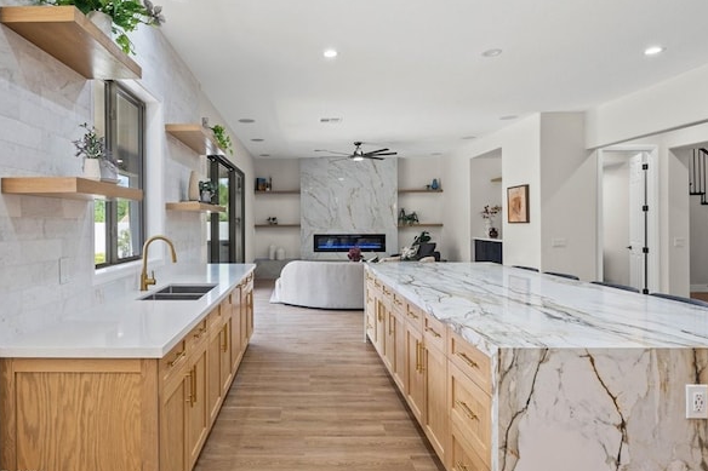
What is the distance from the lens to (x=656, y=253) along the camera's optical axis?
20.5 ft

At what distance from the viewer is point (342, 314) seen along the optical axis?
6.41 metres

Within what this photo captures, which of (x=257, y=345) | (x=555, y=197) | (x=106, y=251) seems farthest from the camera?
(x=555, y=197)

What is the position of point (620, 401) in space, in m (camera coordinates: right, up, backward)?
(0.91, -0.57, -1.49)

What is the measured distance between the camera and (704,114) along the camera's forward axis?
4308 mm

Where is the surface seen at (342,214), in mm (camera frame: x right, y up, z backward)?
(-264, 484, -10423)

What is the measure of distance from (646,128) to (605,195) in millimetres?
3863

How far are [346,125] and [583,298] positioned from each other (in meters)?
5.12

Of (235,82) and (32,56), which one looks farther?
(235,82)

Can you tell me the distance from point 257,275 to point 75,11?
908cm

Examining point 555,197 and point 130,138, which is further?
point 555,197

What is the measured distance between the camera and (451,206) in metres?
9.92

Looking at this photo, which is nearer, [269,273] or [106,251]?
[106,251]

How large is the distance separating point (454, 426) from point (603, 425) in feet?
2.25

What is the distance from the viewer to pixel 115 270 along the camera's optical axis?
8.88ft

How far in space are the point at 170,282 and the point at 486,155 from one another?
21.5ft

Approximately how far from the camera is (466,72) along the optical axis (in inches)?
177

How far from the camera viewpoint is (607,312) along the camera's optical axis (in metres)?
2.05

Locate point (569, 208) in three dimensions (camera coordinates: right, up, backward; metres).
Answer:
(3.03, 0.38, -6.17)

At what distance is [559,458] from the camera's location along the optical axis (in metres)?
1.49

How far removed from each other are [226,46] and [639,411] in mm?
3824

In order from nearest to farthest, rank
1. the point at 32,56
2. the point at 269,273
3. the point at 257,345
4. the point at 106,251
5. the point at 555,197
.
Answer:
1. the point at 32,56
2. the point at 106,251
3. the point at 257,345
4. the point at 555,197
5. the point at 269,273

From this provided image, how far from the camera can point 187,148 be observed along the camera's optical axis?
4.31m
